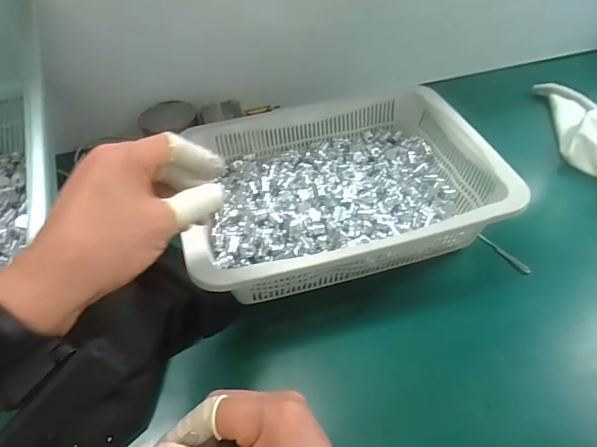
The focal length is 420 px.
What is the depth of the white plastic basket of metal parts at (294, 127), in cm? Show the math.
Edges: (183, 254), (529, 186)
Physical span ≈ 39.5 cm
Span in pixels = √((529 - 183)² + (254 - 186)²) = 353 px
Depth = focal length · physical span / span in pixels = 420 · 39.5 / 353 = 47.0 cm
